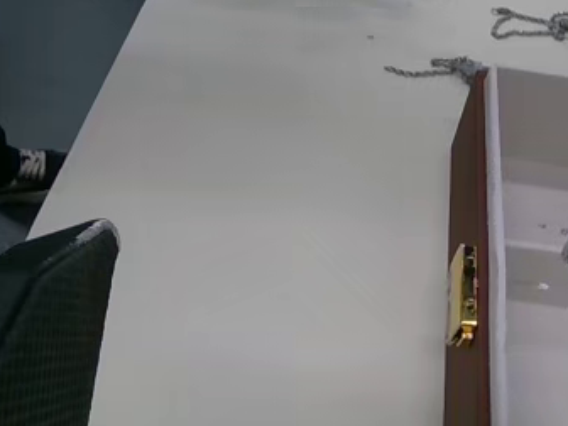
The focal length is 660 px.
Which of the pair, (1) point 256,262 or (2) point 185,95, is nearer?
(1) point 256,262

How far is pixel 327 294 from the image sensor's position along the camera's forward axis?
0.887 feet

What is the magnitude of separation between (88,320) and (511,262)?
0.682ft

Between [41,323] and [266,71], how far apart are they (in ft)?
0.96

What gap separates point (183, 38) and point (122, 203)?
121mm

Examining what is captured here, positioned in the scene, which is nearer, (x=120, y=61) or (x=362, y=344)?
(x=362, y=344)

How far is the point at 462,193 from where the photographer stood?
0.919ft

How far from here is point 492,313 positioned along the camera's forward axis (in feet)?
0.70

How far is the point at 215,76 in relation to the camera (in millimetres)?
352

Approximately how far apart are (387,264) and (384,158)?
60 millimetres

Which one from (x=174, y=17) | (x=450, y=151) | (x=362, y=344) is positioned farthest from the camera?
(x=174, y=17)

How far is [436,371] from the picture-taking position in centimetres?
25.2

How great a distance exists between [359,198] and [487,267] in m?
0.09

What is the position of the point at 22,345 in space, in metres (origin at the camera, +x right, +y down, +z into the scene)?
(-0.027, 0.014, 0.068)

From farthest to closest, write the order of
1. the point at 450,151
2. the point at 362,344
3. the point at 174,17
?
the point at 174,17 → the point at 450,151 → the point at 362,344

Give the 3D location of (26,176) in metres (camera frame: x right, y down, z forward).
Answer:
(-0.487, -0.069, 1.254)

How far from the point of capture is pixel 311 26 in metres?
0.38

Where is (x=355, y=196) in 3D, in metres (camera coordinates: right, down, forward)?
(0.032, -0.007, 0.301)

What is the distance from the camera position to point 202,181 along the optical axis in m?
0.31

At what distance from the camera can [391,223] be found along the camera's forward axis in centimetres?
29.2

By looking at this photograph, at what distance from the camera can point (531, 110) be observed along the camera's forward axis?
0.956 ft

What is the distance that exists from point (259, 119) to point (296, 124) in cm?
1.9

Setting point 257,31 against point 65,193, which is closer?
point 65,193
